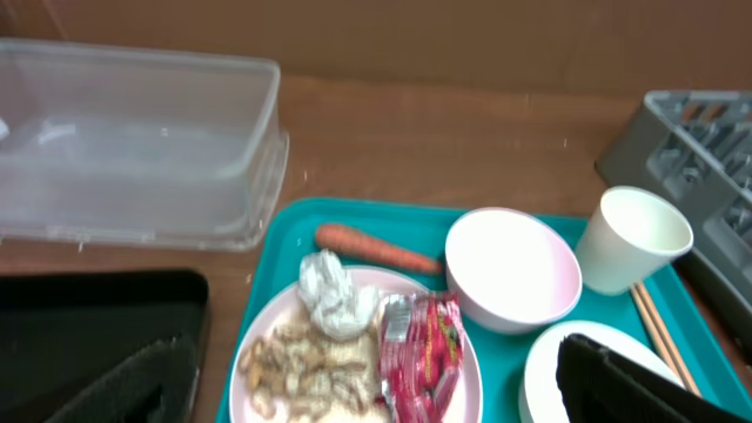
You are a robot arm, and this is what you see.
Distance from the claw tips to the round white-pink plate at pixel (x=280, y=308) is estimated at 9.7 in.
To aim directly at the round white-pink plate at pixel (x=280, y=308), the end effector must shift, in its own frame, down.
